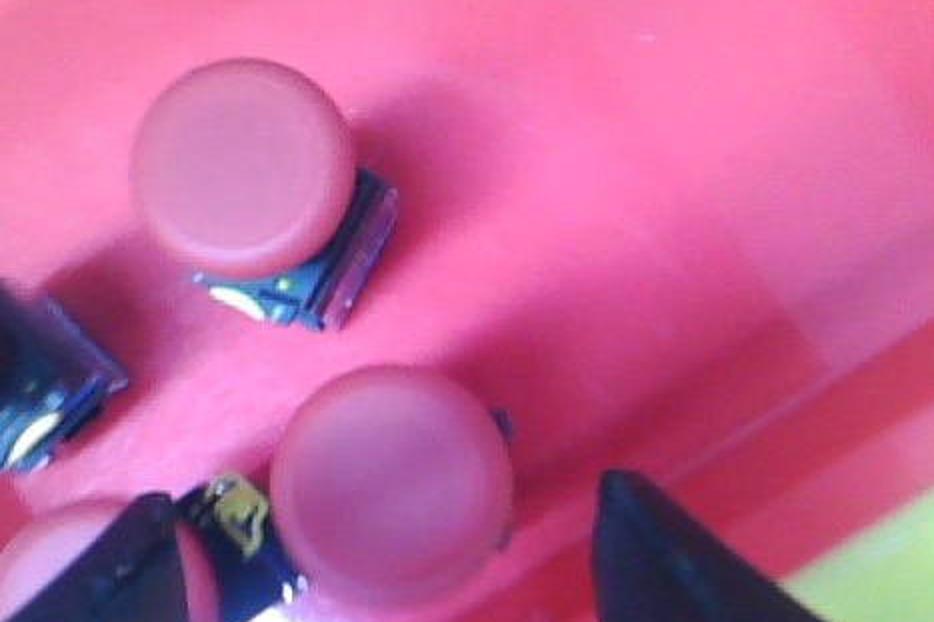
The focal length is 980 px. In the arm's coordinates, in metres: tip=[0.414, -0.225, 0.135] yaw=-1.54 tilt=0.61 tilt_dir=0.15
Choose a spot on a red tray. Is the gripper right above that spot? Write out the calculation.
Red tray: pixel (687, 95)
Where the gripper would land: (422, 557)
Gap right in the picture ≈ 0.062 m
Gap up in the picture ≈ 0.104 m
Picture right, in the arm's axes = (cos(yaw), sin(yaw)) = (cos(-1.54), sin(-1.54)) = (0.031, -1.000)
Picture up, in the arm's axes = (-sin(yaw), cos(yaw)) = (1.000, 0.031)
Move = gap right × picture right + gap up × picture up = 0.062 × (0.031, -1.000) + 0.104 × (1.000, 0.031) = (0.106, -0.059) m
New position = tip + move = (0.414, -0.225) + (0.106, -0.059) = (0.520, -0.284) m
Length of the move = √(0.106² + (-0.059)²) = 0.121 m
Lined up (within 0.02 m)? 0.121 ≥ 0.02, so no
